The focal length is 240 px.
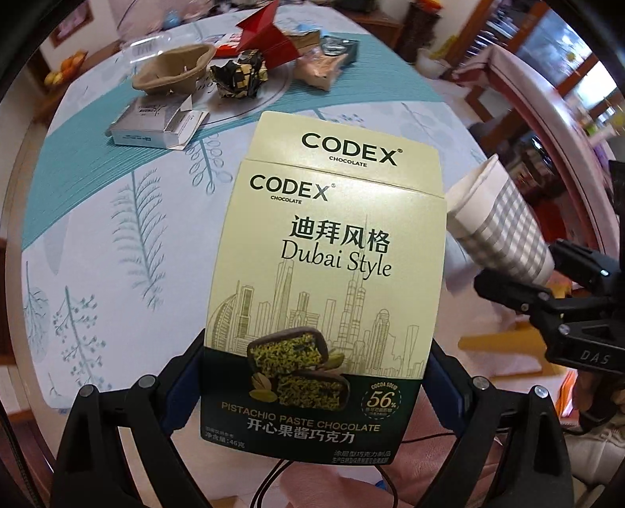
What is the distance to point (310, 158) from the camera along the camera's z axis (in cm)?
9.0

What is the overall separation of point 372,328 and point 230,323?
5.0 centimetres

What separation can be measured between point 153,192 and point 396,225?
0.595 feet

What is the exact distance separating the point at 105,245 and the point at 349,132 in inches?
7.86

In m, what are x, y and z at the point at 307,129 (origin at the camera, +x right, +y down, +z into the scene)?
(-0.002, -0.053, 0.093)

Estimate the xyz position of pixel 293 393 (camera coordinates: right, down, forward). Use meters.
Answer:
(-0.007, 0.051, 0.079)

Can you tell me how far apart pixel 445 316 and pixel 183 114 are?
0.295 m

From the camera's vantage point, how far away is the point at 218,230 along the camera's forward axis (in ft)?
0.539

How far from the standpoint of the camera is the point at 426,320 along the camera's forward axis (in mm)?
83

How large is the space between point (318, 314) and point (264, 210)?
41mm

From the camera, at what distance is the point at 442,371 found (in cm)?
7.4

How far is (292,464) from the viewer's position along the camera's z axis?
0.137 meters

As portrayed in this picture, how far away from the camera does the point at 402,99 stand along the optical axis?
220mm

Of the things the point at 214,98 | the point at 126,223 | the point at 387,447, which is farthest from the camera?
the point at 214,98

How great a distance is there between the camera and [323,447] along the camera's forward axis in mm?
76

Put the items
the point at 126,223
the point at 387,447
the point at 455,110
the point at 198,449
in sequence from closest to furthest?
the point at 387,447 → the point at 198,449 → the point at 126,223 → the point at 455,110

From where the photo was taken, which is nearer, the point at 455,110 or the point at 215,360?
the point at 215,360

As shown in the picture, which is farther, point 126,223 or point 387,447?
point 126,223

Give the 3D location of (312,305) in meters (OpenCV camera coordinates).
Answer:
(0.000, 0.018, 0.083)

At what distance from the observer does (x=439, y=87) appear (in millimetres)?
1197

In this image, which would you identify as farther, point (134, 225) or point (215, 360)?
point (134, 225)

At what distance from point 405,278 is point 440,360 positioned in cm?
3.6

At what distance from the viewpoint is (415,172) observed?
9.2cm
